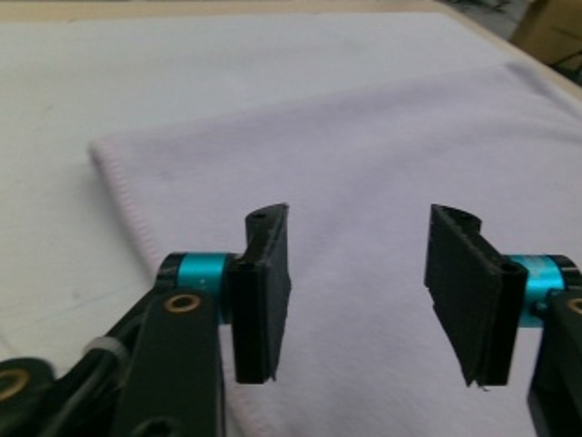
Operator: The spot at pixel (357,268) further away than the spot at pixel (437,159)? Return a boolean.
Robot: False
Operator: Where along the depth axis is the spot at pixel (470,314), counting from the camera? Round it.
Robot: 3 in.
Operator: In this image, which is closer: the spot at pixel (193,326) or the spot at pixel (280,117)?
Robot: The spot at pixel (193,326).
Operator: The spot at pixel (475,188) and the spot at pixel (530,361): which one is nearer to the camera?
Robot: The spot at pixel (530,361).
